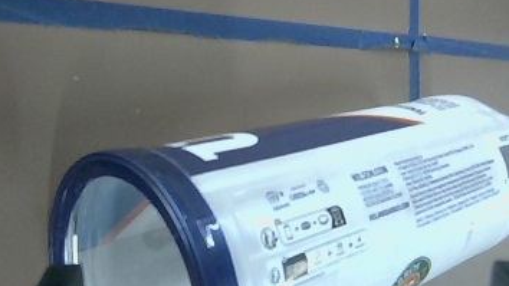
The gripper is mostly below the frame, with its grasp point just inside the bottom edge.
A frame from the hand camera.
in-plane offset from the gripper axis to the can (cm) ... left 1.3 / up 0.2
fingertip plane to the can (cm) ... 1.3
